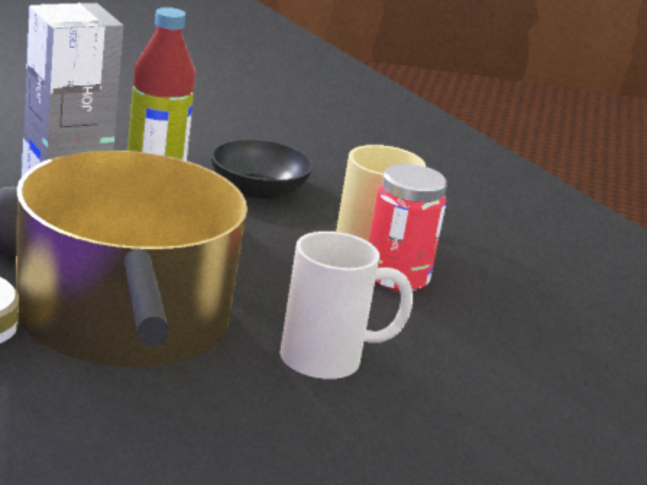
From the camera's point of view, how much farther is the bowl at column 261, row 165 than the mug at column 335, row 304? No need to be exact. Answer: 0.4 metres
From the camera's point of view, how much farther is the bottle at column 162, row 90 than the spot at column 351, row 326? No need to be exact. Answer: 0.2 metres
From the camera's point of view, how much farther is the spot at column 446, row 168 than the spot at column 226, row 297? No need to be exact. Answer: 0.5 metres
How much is the distance from the bottle at column 162, row 90 to the bowl at column 261, row 165? No need to be exact. Answer: 0.2 metres
What's the distance from my viewpoint to the spot at column 216, row 191? No need to be exact. Answer: 1.3 metres
Need depth of the spot at column 340, row 242 from the camera. No need to be exact. Answer: 1.2 metres
